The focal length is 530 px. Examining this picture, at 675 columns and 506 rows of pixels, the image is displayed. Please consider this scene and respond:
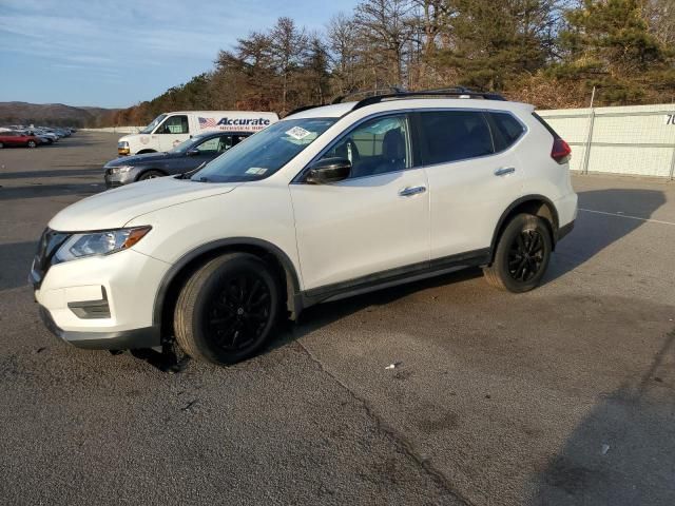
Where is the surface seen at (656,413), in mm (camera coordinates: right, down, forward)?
(1815, 915, 3031)

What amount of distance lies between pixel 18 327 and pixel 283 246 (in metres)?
2.47

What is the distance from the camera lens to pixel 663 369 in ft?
11.8

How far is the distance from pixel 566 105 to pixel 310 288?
27311 mm

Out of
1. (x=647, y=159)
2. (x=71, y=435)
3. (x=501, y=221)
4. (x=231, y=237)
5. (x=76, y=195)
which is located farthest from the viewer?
(x=647, y=159)

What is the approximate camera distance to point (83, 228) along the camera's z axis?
332cm

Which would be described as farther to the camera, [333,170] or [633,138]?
[633,138]

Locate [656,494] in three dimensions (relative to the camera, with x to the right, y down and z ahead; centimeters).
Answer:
(142, 108, 237)

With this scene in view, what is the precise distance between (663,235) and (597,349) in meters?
5.11

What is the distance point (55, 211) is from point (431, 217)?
8.91 meters

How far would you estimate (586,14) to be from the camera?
24844 mm

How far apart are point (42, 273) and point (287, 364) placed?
1.70m

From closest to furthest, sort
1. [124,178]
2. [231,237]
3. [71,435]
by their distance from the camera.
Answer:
[71,435]
[231,237]
[124,178]

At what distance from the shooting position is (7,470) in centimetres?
258

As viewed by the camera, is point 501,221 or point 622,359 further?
point 501,221

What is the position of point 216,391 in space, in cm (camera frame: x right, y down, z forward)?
(-76, 87, 333)

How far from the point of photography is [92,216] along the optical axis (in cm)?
340

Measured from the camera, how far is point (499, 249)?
4.94m

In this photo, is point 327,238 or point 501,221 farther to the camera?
point 501,221

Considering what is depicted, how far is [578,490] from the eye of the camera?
7.89 feet

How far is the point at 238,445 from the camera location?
279 cm

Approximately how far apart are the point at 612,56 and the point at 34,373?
28557 mm

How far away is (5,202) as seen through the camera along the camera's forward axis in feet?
39.3
